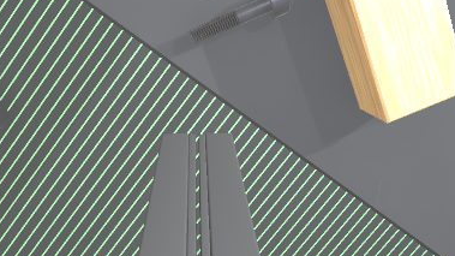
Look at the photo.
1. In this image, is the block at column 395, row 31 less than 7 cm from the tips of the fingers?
No
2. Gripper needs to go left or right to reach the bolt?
Right
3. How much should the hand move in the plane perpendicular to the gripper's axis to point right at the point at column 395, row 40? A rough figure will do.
9 cm right, 0 cm up
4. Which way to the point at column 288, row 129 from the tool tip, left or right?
Right
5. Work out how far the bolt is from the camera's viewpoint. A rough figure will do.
~18 cm
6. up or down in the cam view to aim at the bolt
Up
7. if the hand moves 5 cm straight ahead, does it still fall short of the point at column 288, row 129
Yes
